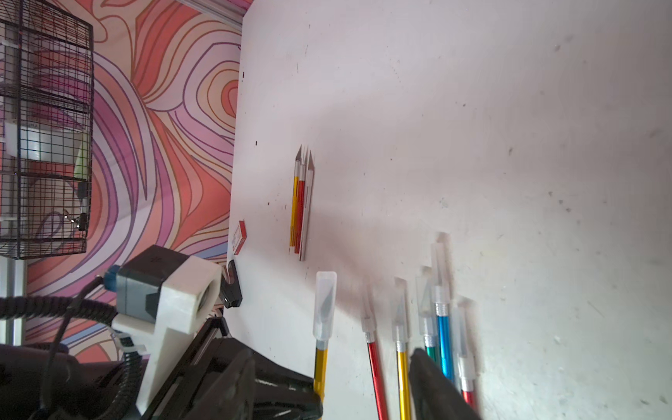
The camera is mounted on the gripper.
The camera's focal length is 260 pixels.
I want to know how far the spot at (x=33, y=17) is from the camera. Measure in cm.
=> about 43.5cm
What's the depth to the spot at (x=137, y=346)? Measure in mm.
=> about 159mm
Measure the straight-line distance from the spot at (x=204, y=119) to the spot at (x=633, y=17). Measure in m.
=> about 0.722m
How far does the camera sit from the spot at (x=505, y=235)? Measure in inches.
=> about 6.5in
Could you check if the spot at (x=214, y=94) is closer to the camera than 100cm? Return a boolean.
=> true
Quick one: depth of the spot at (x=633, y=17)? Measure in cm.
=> about 12.8cm
